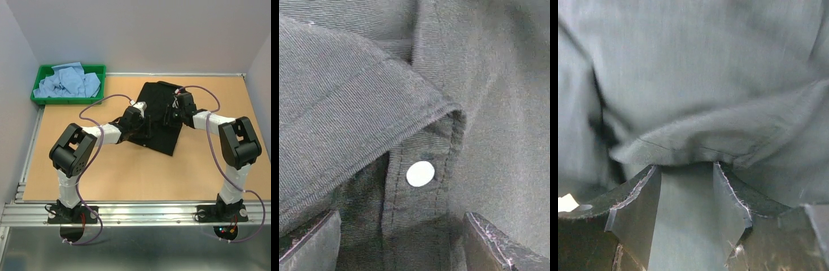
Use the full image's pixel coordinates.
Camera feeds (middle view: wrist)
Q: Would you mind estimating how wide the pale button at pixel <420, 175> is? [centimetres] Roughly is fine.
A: About 1 centimetre.
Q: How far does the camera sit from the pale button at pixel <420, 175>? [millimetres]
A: About 129 millimetres.
